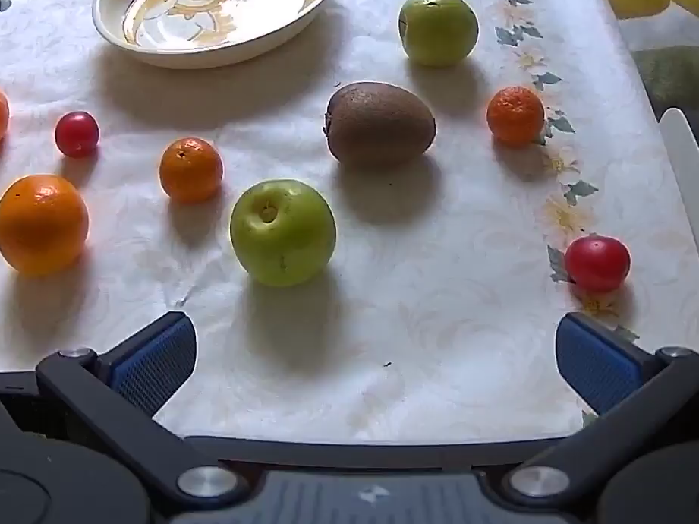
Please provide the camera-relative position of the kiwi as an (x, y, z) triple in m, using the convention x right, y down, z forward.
(0.004, -0.032, 0.314)
